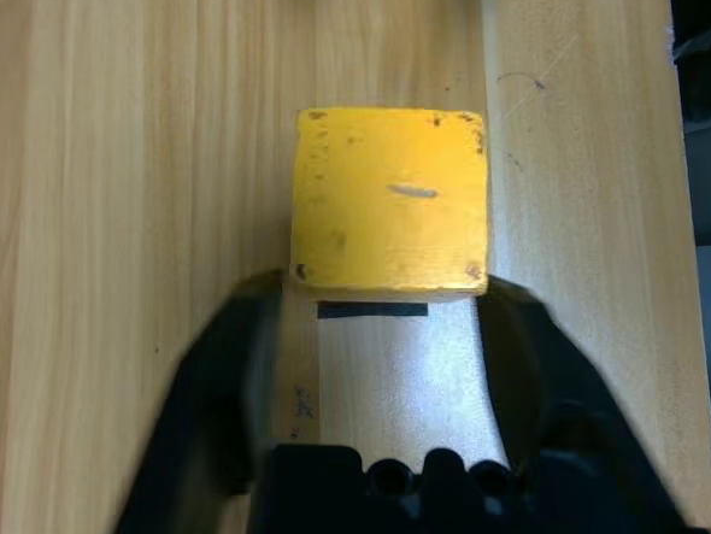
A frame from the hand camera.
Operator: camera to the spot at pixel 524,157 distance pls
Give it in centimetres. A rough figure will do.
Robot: 22 centimetres
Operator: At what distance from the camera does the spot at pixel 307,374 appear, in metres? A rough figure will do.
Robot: 0.21 metres
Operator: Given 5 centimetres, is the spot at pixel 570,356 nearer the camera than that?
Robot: No
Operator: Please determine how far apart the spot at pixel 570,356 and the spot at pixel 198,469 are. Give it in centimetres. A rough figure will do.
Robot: 6 centimetres
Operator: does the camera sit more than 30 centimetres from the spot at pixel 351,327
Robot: No
